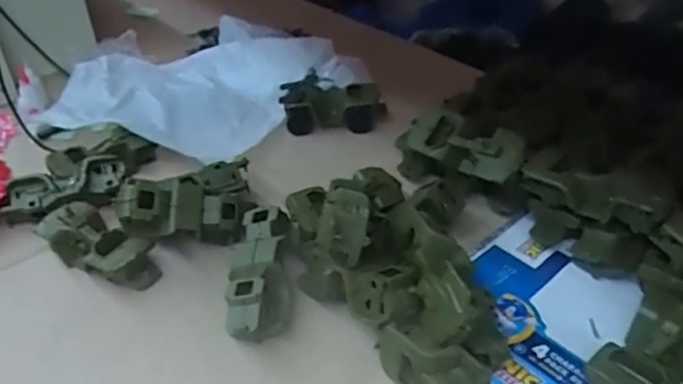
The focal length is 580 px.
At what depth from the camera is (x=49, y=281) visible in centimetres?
82.2

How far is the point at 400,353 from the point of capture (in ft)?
2.050

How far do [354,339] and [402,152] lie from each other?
368 millimetres

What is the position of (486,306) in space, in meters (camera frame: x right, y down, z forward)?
(0.151, 0.120, 0.607)

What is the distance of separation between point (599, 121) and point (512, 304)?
0.976ft

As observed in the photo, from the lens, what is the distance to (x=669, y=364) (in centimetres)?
60.1

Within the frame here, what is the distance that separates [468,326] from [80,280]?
544 millimetres

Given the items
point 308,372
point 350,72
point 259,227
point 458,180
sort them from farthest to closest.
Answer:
1. point 350,72
2. point 458,180
3. point 259,227
4. point 308,372

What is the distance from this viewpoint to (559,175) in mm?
761

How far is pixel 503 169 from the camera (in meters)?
0.792

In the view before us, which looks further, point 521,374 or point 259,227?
point 259,227

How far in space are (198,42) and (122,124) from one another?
0.430 metres

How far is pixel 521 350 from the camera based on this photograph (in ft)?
2.274

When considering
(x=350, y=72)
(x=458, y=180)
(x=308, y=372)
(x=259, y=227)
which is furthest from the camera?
(x=350, y=72)

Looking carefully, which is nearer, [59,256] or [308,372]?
[308,372]

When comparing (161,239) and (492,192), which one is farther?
(492,192)

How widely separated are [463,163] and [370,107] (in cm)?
26.3

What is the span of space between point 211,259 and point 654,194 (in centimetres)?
57.0

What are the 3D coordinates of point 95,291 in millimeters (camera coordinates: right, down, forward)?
(-343, 138, 810)

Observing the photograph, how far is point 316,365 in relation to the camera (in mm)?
656

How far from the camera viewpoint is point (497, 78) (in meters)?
0.964

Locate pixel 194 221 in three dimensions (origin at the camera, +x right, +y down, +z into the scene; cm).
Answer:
(-20.1, 4.0, 79.0)

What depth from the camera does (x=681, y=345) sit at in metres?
0.609
